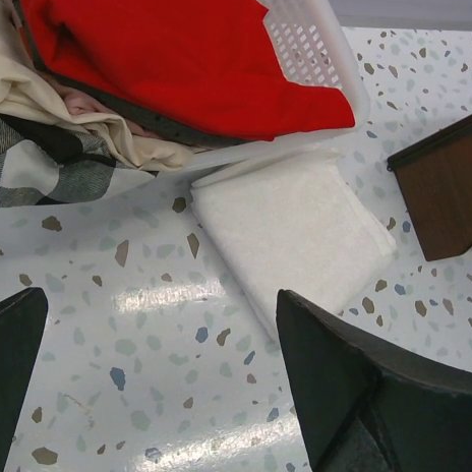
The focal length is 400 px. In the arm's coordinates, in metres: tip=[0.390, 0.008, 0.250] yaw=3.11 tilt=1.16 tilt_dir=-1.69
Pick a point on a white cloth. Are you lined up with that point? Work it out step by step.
White cloth: pixel (287, 223)
Where the gripper would land if lowered straight down: (115, 332)
Error right in the image ≈ 0.167 m
Error up in the image ≈ 0.111 m
Image right, in the arm's axes = (cos(yaw), sin(yaw)) = (cos(3.11), sin(3.11)) = (-1.000, 0.032)
Image up, in the arm's axes = (-sin(yaw), cos(yaw)) = (-0.032, -1.000)
Move = error right · image right + error up · image up = 0.167 · (-1.000, 0.032) + 0.111 · (-0.032, -1.000) = (-0.171, -0.106) m
Goal = tip + move = (0.390, 0.008) + (-0.171, -0.106) = (0.219, -0.098) m
Length of the move = √((-0.171)² + (-0.106)²) = 0.201 m
Lined up (within 0.02 m)? 0.201 ≥ 0.02, so no
